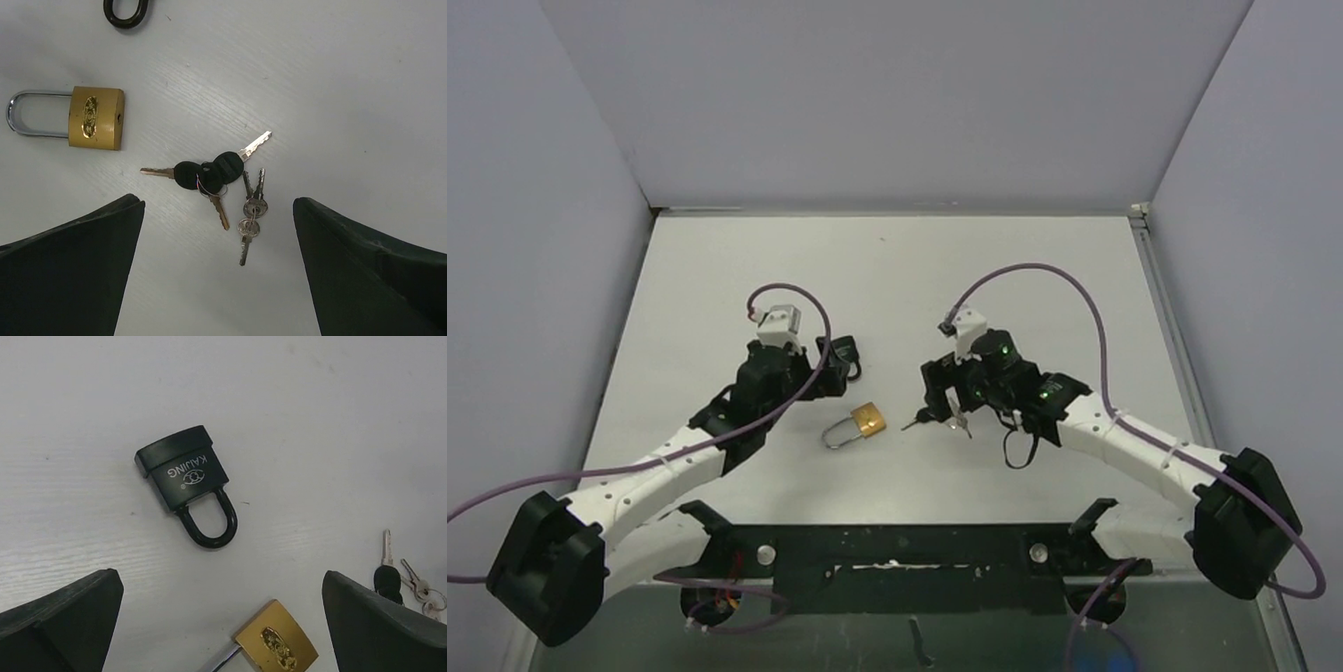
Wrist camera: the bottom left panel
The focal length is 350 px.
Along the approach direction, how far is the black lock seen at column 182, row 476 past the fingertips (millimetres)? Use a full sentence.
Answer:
The along-axis distance from the fingertips to the black lock seen at column 182, row 476 works out to 107 mm.
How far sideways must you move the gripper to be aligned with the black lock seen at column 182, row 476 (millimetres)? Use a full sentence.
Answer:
The sideways correction needed to align the end effector with the black lock seen at column 182, row 476 is 31 mm left.
